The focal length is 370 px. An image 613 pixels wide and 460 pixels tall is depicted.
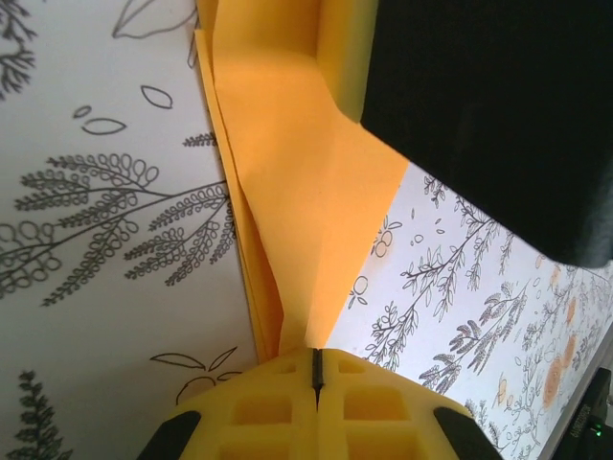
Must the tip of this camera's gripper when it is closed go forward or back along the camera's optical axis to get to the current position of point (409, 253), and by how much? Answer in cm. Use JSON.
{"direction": "forward", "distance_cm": 2.9}

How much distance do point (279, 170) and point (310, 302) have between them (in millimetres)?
34

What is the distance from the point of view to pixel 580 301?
0.991 feet

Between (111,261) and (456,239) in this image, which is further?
(456,239)

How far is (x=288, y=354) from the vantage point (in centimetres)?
8.7

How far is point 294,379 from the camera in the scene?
74 mm

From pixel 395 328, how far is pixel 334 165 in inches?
2.39

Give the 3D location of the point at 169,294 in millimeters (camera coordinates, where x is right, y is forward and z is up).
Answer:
(-26, 70, -12)

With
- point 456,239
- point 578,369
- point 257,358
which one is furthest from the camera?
point 578,369

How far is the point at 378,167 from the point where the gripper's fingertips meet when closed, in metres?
0.056

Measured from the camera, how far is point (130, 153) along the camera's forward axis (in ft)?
0.204

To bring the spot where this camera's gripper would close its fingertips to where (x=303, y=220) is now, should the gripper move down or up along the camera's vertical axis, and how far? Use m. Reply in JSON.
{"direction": "up", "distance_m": 0.037}

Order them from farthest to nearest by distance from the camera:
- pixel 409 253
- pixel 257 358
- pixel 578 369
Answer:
pixel 578 369 → pixel 409 253 → pixel 257 358

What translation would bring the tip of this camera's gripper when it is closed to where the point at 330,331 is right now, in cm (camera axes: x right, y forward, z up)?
(0.4, 0.7, 0.7)

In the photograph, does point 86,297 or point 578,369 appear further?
point 578,369

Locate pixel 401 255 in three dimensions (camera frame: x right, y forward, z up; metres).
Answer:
(0.030, 0.120, -0.008)

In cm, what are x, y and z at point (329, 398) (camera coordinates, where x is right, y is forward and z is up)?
(0.3, 6.6, -3.0)

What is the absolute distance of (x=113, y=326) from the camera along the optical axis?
6.4cm

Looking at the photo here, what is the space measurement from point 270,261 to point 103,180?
37 millimetres

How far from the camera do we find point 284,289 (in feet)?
0.284

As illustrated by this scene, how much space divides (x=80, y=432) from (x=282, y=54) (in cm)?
8.0

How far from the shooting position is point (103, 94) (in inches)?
2.30

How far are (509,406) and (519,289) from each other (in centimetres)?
7.1

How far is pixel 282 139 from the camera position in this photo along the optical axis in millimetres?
82

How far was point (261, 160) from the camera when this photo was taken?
79 mm

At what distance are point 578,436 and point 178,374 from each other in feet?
1.307
